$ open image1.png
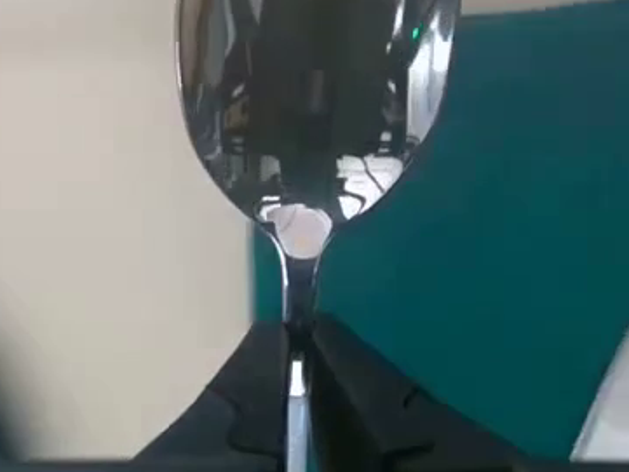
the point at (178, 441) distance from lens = 0.06 meters
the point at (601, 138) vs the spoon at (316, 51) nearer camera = the spoon at (316, 51)
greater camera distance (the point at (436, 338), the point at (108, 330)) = the point at (108, 330)
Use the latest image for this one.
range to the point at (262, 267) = 0.18 meters
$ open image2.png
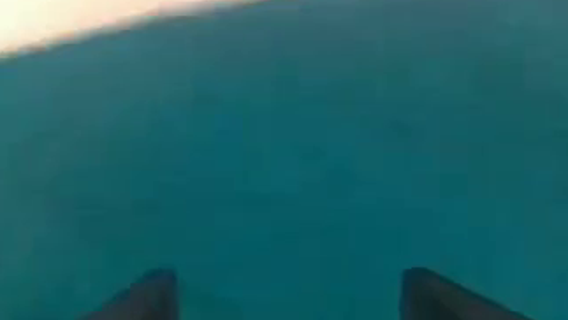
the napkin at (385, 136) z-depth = 0.15 meters
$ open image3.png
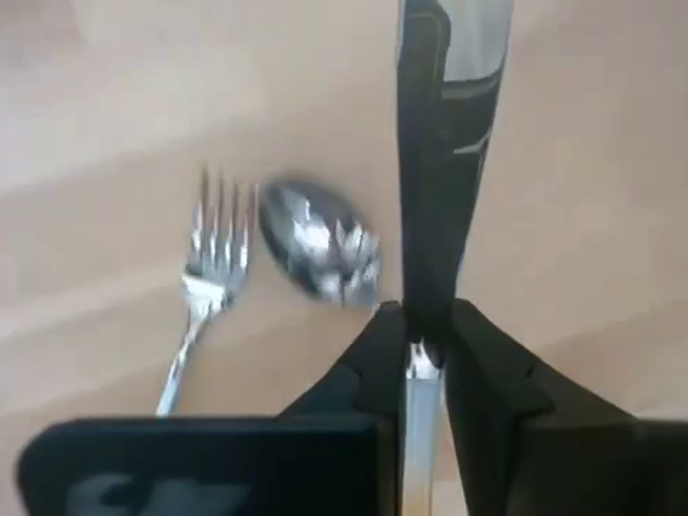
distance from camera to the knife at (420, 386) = 0.10 meters
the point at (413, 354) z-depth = 0.10 meters
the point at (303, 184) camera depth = 0.20 meters
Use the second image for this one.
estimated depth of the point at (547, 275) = 0.15 meters
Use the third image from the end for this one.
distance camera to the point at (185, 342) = 0.20 meters
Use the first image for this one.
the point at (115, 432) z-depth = 0.22 meters
